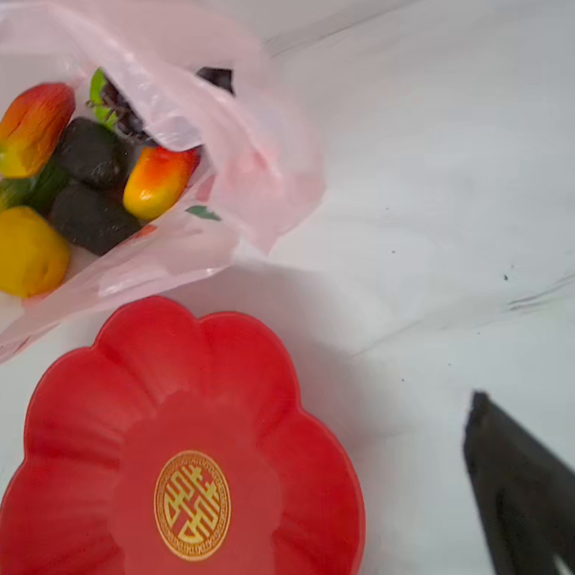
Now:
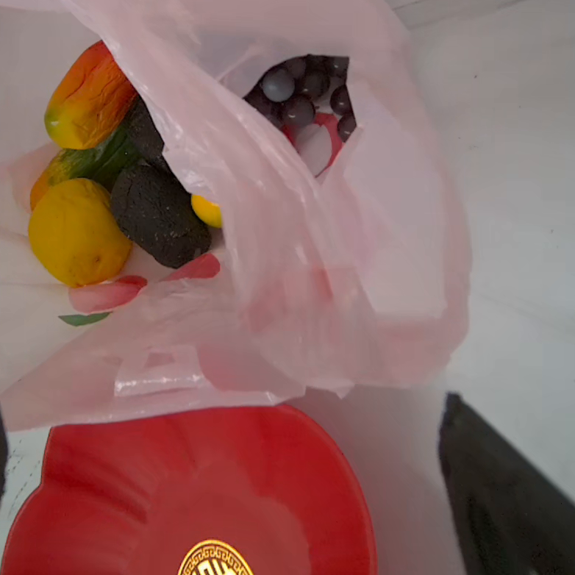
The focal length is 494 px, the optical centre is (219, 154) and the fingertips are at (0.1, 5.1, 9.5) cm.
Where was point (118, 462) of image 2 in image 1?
[88, 425]
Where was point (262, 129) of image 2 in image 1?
[215, 90]
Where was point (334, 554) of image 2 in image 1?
[271, 410]
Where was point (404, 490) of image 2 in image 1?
[307, 354]
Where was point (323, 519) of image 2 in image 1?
[260, 388]
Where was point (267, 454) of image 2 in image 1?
[211, 363]
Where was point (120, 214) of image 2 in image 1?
[64, 223]
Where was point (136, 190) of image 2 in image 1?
[77, 201]
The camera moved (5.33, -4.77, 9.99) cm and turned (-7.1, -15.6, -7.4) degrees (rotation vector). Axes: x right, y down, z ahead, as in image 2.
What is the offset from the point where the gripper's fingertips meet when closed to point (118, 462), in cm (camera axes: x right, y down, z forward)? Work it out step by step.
Match in image 1: (88, 425)
Lens distortion: small
Corrected for the turn = (88, 425) rotated by (7.1, 15.6, 7.4) degrees = (202, 332)
Disparity in y = 332 - 462 = -130 px
Pixels from centre = 332 - 154 = 178 px
Depth = (focal length * move down - pixels from centre * move ahead) / disparity = (494 * (-4.77) - 178 * 9.99) / (-130) = (-2356.38 - 1778.22) / (-130) = -4134.6 / (-130) = 31.8 cm
Right of the camera ≈ -6.5 cm
Down from the camera ≈ 18.6 cm
From the fingertips = (right, down, depth) - fingertips = (-6.5, 18.6, 31.8) - (0.1, 5.1, 9.5) = (-6.6, 13.5, 22.3) cm
Is that point where the fingertips would close? no
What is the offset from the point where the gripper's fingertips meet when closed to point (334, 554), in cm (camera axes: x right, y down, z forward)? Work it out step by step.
Match in image 1: (271, 410)
Lens distortion: small
Corrected for the turn = (271, 410) rotated by (7.1, 15.6, 7.4) degrees = (376, 362)
Disparity in y = 362 - 554 = -192 px
Pixels from centre = 362 - 154 = 208 px
Depth = (focal length * move down - pixels from centre * move ahead) / disparity = (494 * (-4.77) - 208 * 9.99) / (-192) = (-2356.38 - 2077.92) / (-192) = -4434.3 / (-192) = 23.1 cm
Right of the camera ≈ 5.4 cm
Down from the camera ≈ 17.5 cm
From the fingertips = (right, down, depth) - fingertips = (5.4, 17.5, 23.1) - (0.1, 5.1, 9.5) = (5.3, 12.4, 13.6) cm
Is that point where the fingertips would close? no
